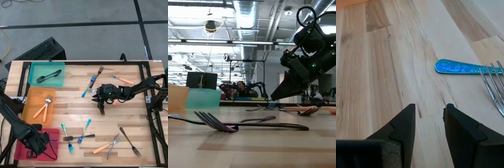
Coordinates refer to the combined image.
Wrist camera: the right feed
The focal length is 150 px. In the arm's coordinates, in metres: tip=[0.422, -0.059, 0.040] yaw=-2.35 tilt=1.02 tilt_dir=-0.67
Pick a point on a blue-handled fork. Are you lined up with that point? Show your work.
Blue-handled fork: pixel (488, 70)
Spot straight below the gripper: (434, 129)
Gap right in the image ≈ 0.062 m
Gap up in the image ≈ 0.057 m
Image right, in the arm's axes = (cos(yaw), sin(yaw)) = (cos(-2.35), sin(-2.35)) = (-0.703, -0.711)
Image up, in the arm's axes = (-sin(yaw), cos(yaw)) = (0.711, -0.703)
Move = gap right × image right + gap up × image up = 0.062 × (-0.703, -0.711) + 0.057 × (0.711, -0.703) = (-0.003, -0.084) m
Goal = tip + move = (0.422, -0.059) + (-0.003, -0.084) = (0.419, -0.143) m
Length of the move = √((-0.003)² + (-0.084)²) = 0.084 m
Lined up (within 0.02 m)? 0.084 ≥ 0.02, so no
